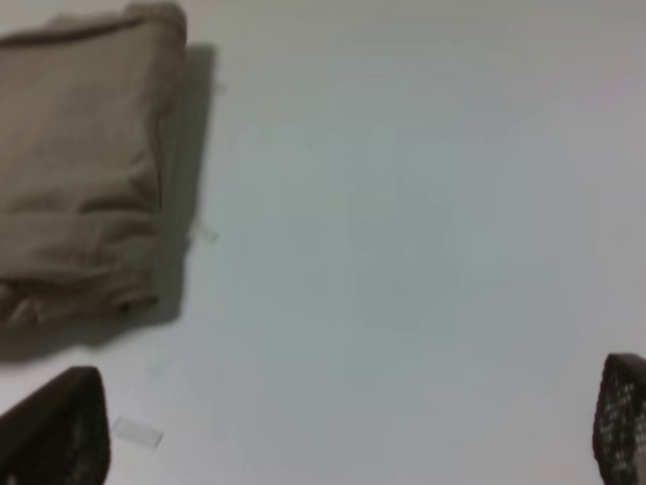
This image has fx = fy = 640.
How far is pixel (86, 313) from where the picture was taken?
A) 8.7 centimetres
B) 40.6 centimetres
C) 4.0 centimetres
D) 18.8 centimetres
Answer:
B) 40.6 centimetres
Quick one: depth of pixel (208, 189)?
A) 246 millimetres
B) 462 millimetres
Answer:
B) 462 millimetres
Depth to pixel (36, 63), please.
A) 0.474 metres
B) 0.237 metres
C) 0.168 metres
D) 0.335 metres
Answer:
A) 0.474 metres
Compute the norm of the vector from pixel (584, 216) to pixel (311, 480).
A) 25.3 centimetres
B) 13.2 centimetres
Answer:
A) 25.3 centimetres
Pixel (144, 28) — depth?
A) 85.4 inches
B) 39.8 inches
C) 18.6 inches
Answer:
C) 18.6 inches
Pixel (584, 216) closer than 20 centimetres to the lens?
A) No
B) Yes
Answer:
A) No
